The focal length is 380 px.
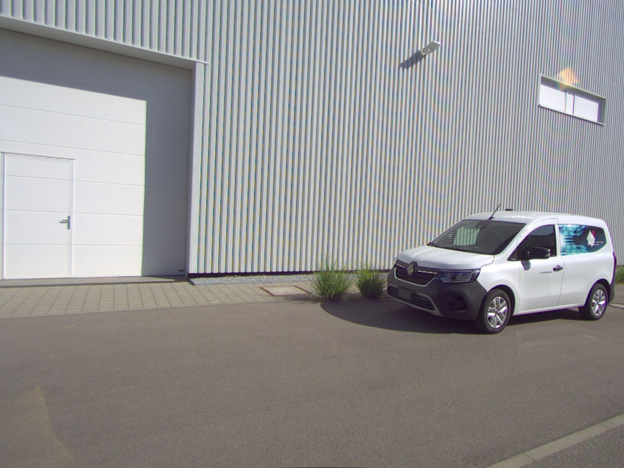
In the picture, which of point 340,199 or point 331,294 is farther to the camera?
point 340,199

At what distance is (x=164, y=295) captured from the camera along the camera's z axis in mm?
6568

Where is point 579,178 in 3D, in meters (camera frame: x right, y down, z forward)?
(10.41, -2.06, 14.56)

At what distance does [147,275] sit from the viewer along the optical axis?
8.34 metres

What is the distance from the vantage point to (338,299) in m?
6.92

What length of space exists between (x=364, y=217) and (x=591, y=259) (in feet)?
16.7

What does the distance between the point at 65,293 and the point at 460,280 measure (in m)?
6.20

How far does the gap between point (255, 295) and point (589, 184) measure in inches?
580

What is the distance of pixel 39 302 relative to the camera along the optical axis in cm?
588

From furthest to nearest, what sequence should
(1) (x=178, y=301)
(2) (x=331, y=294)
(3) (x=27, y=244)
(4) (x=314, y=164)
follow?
(4) (x=314, y=164) → (3) (x=27, y=244) → (2) (x=331, y=294) → (1) (x=178, y=301)

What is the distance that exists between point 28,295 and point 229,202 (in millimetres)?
3832

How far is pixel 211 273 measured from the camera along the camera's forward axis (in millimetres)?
8475

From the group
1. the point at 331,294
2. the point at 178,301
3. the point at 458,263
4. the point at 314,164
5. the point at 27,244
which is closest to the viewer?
the point at 458,263

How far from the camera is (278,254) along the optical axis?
904cm

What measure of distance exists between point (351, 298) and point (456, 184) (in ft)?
21.0

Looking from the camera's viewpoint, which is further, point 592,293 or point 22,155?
point 22,155

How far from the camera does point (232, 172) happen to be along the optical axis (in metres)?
8.48

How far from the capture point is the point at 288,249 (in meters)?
9.17

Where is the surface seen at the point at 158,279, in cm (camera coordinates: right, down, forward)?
(-320, 92, 817)

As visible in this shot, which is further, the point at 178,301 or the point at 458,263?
the point at 178,301

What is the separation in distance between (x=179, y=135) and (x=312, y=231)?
364 cm

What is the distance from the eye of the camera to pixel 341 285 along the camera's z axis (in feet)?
23.1

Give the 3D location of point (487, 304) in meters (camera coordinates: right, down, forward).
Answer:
(2.50, 0.97, 5.37)
